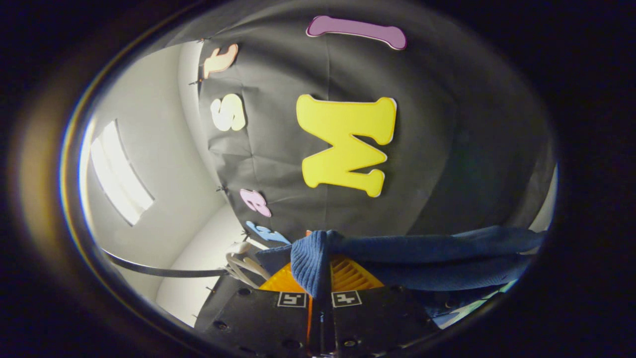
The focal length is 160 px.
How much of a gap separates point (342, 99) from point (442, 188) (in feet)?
1.43

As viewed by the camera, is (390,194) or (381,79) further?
(390,194)

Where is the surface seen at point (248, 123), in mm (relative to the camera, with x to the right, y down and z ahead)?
(-307, -293, 603)

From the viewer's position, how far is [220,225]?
5.640ft

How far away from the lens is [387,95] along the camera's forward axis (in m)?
0.33

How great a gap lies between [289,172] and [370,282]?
1.930ft

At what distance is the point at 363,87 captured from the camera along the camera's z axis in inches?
13.54

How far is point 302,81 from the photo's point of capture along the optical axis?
400 mm

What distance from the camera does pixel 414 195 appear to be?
45.5 centimetres

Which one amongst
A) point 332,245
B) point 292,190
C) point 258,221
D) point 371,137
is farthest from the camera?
point 258,221

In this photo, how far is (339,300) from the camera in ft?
0.20

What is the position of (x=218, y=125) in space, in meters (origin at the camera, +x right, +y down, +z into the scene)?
(-0.545, -0.355, 0.695)

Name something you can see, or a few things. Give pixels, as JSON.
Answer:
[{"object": "black rail", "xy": [159, 271]}]

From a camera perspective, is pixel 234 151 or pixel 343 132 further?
pixel 234 151

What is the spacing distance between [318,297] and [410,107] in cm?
45.7

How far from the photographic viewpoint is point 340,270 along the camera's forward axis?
0.10 metres

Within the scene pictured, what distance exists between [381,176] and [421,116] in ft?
0.80

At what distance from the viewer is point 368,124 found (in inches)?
15.71
